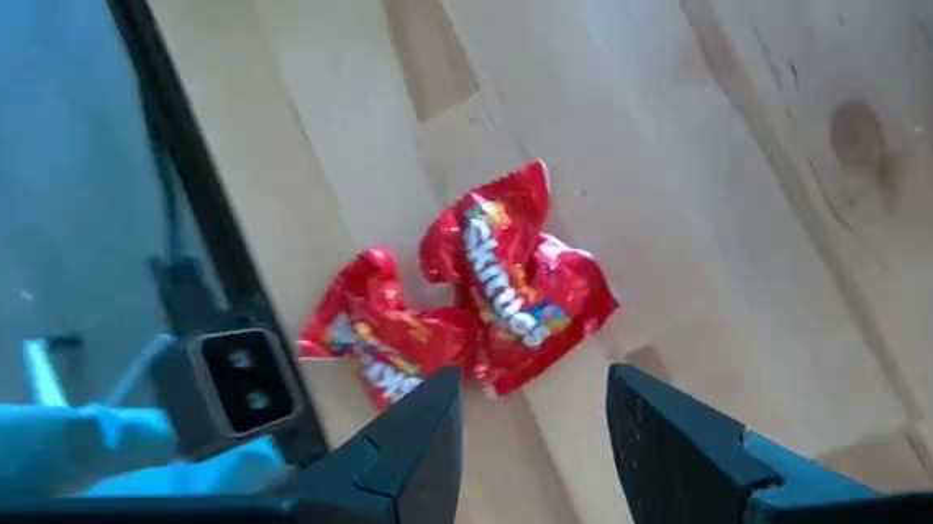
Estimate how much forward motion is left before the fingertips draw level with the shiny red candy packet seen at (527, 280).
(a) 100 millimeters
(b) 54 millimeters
a
